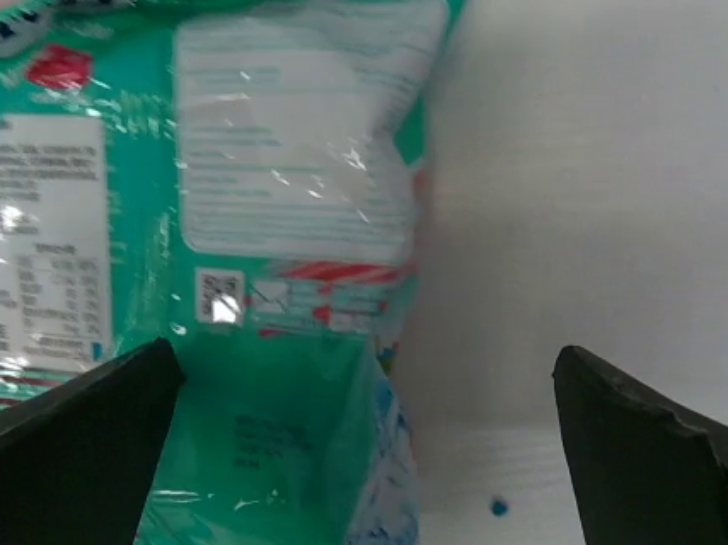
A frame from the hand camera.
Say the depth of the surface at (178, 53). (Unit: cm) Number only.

14.4

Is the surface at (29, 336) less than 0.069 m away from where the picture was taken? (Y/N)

N

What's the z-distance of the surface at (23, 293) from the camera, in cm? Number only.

16.6

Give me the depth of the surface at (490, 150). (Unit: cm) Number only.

16.2

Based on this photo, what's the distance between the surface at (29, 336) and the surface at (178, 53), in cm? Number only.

7.9

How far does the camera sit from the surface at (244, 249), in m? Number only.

0.146

